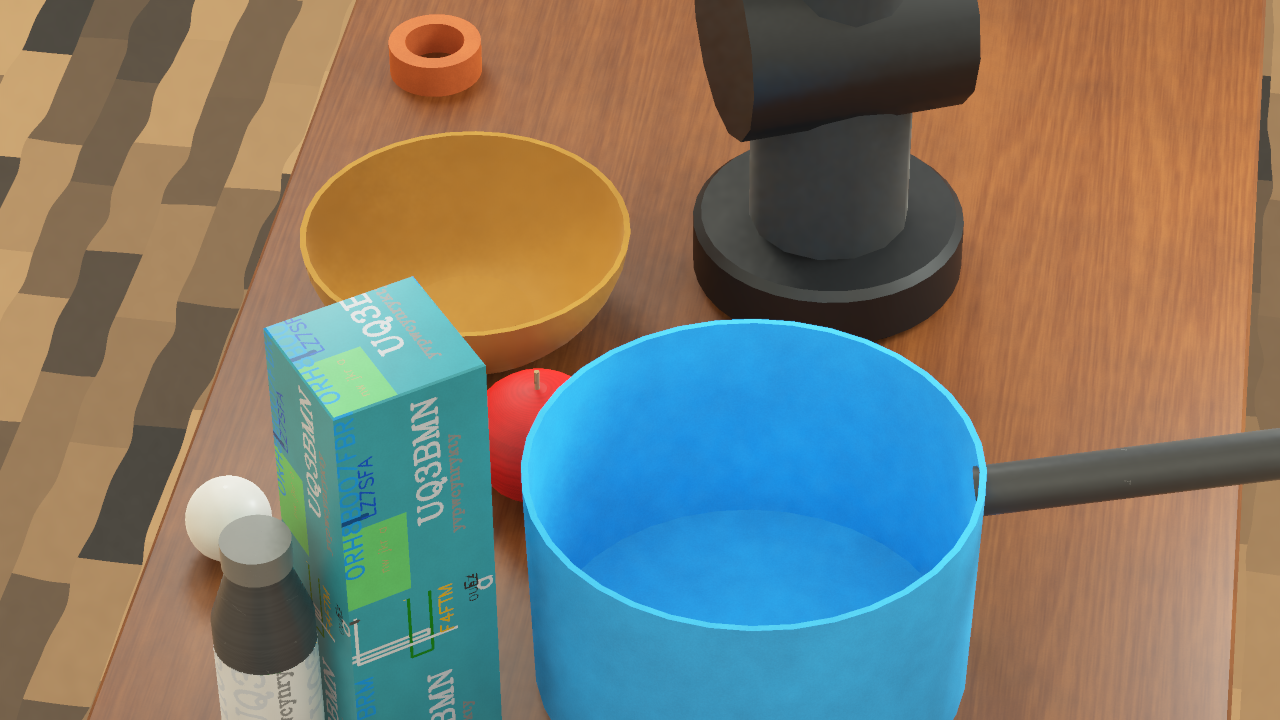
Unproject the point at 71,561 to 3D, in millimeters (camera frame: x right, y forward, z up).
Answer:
(-458, 2991, -162)

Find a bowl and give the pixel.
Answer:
(474, 237)

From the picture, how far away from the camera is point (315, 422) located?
1.483m

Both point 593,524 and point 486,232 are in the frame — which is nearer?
point 593,524

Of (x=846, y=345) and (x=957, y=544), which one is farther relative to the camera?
(x=846, y=345)

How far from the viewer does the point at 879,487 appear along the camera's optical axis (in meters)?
1.698

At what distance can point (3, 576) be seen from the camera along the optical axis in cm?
297.8

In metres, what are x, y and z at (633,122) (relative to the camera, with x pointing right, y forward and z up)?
(-0.003, 1.974, 0.126)

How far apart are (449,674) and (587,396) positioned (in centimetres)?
14.8

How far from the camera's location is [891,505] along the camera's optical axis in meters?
1.698

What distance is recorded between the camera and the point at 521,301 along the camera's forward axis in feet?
6.082

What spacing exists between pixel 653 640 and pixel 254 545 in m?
0.169

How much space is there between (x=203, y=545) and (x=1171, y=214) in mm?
543

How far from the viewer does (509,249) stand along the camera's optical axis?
6.155ft

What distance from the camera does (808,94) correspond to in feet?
5.712

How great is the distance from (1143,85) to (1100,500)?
0.465 meters

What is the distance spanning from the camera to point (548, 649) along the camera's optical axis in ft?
5.266

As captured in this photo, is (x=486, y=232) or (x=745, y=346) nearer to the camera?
(x=745, y=346)
